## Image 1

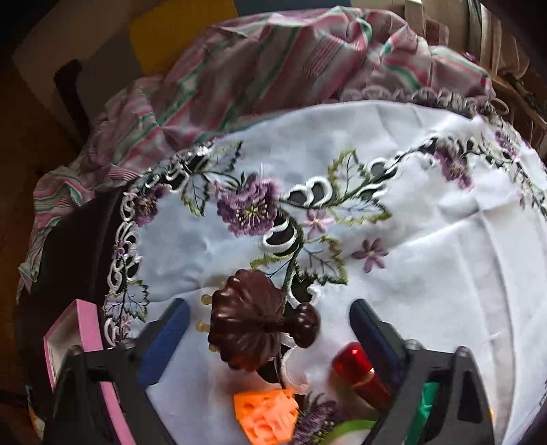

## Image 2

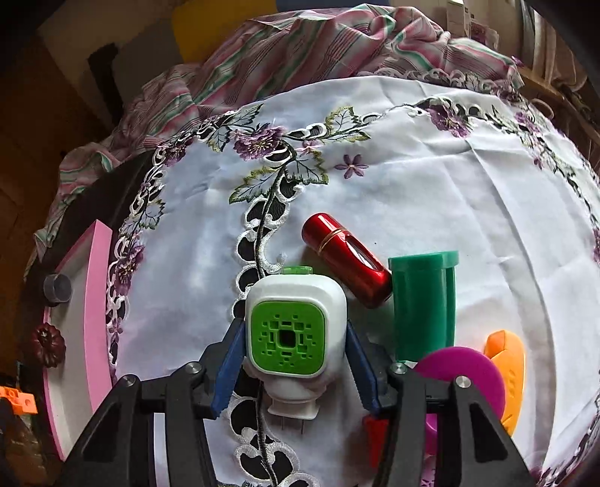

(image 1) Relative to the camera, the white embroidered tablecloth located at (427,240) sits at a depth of 141 millimeters.
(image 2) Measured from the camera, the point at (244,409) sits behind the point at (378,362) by 45 millimeters.
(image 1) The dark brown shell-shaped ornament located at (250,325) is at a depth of 106 millimeters.
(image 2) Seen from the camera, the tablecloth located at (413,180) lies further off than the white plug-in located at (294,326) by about 72 millimeters.
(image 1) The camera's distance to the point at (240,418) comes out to 103 millimeters.
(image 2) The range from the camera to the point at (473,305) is 120 millimeters.
